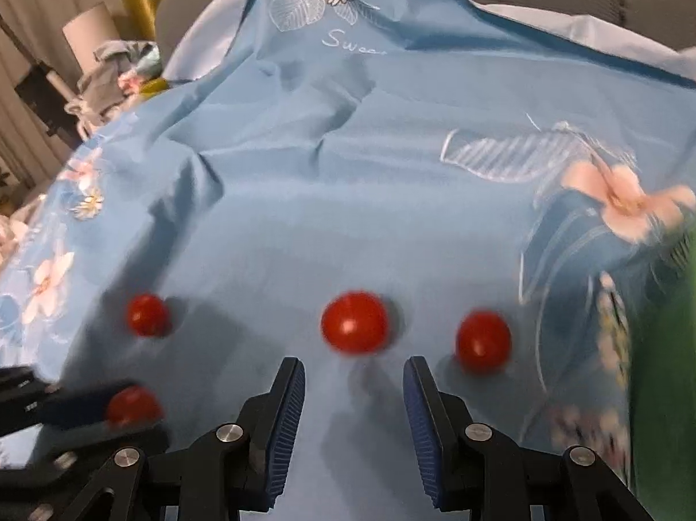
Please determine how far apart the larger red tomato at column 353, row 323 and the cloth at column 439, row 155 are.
approximately 5 inches

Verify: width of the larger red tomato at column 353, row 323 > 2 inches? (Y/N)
N

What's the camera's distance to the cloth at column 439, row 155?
approximately 8 inches

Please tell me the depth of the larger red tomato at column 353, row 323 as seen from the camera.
approximately 6 inches

